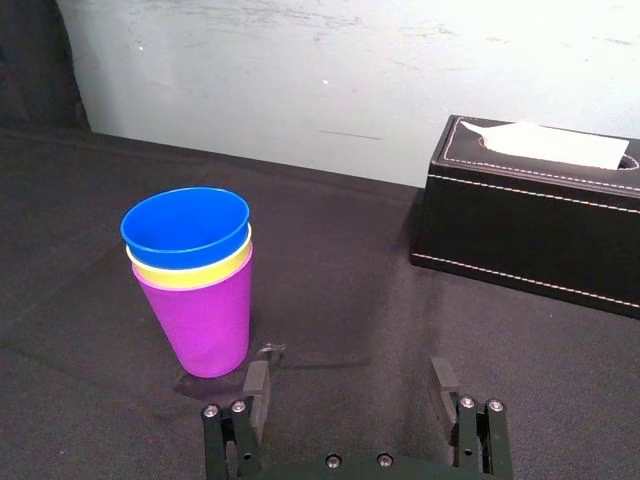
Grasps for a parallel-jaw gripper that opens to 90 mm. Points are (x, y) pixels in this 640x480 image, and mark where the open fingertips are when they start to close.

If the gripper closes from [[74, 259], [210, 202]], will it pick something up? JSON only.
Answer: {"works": false, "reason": "misses"}

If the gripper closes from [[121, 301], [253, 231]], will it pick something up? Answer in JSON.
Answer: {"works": true}

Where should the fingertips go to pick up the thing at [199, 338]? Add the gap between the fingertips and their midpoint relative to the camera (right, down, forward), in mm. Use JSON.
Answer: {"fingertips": [[112, 278], [270, 245]], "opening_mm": 82, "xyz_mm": [-69, 8, 211]}

